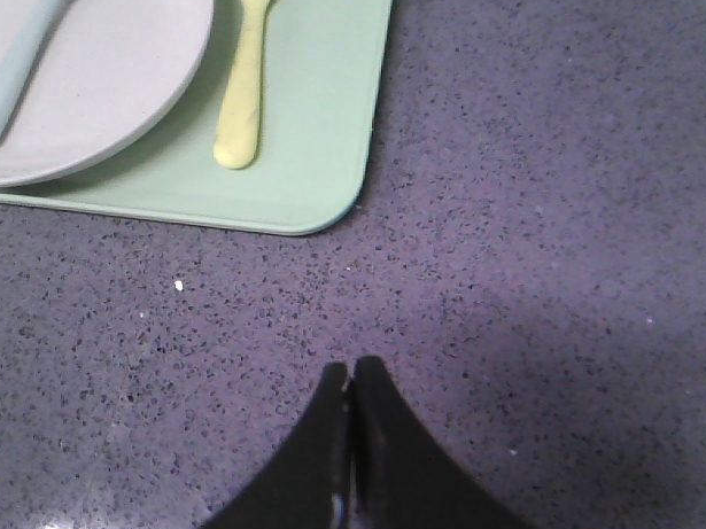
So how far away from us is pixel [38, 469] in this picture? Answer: ~25.1 cm
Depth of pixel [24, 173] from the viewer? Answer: ~27.7 cm
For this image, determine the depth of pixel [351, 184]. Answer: ~27.6 cm
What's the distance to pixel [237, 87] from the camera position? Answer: ~30.6 cm
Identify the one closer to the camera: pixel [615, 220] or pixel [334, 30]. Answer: pixel [615, 220]
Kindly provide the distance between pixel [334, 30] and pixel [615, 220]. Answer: ~18.3 cm
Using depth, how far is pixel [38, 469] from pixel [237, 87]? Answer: ~20.8 cm
